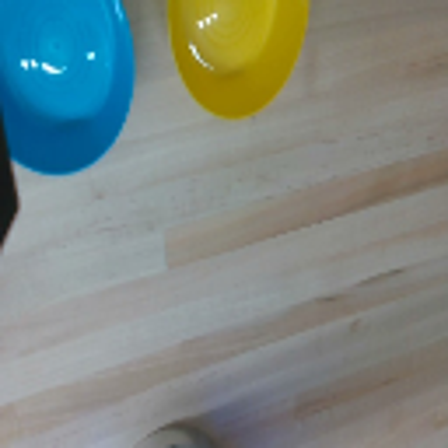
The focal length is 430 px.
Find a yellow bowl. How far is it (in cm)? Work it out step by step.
Location: (236, 54)
Endpoints: (176, 59), (295, 59)
Size in the image = 295 − 176 = 119 px
Real size ≈ 10.4 cm
Distance = focal length × real size ÷ size in the image = 430 × 10.4 ÷ 119 = 37.6 cm
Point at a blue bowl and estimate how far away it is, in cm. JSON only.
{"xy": [61, 78], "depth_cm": 36.4}
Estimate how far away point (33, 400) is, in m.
0.465
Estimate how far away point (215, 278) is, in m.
0.476
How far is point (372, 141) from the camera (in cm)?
47.2
